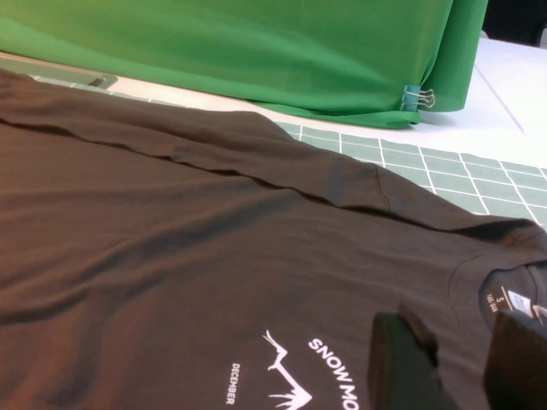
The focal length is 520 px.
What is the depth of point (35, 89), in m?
0.59
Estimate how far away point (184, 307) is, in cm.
34.3
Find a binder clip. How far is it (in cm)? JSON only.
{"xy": [415, 97], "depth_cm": 66.1}
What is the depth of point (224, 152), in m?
0.54
